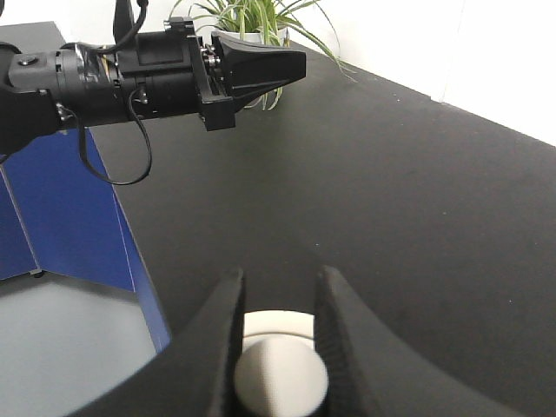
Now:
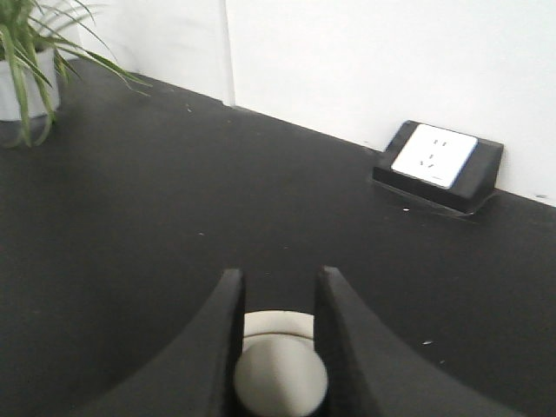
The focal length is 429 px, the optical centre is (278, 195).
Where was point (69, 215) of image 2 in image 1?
[312, 173]
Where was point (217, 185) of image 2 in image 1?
[443, 172]
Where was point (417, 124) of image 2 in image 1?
out of view
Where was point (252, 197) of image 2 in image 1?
[481, 190]
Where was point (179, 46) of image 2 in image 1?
[395, 38]
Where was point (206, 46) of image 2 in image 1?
[426, 41]
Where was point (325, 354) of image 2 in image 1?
on the gripper
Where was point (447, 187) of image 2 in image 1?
out of view
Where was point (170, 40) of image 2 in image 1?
[387, 31]
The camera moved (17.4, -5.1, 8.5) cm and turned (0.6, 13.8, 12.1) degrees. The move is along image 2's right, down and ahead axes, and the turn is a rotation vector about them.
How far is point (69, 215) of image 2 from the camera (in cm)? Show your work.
Match in image 1: (312, 173)
Lens distortion: small
Corrected for the turn = (312, 173) rotated by (-0.6, -13.8, -12.1) degrees = (204, 182)
Shift in x = 204 - 69 = 135 px
Pixels from centre = 204 - 278 = -74 px
Depth = (focal length * move right - pixels from centre * move ahead) / shift = (429 * 17.4 - (-74) * 8.5) / 135 = (7464.6 - (-629)) / 135 = 8093.6 / 135 = 60.0 cm
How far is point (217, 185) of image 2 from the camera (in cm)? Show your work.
Match in image 1: (443, 172)
Lens distortion: small
Corrected for the turn = (443, 172) rotated by (-0.6, -13.8, -12.1) degrees = (326, 156)
Shift in x = 326 - 217 = 109 px
Pixels from centre = 326 - 278 = 48 px
Depth = (focal length * move right - pixels from centre * move ahead) / shift = (429 * 17.4 - 48 * 8.5) / 109 = (7464.6 - 408) / 109 = 7056.6 / 109 = 64.7 cm
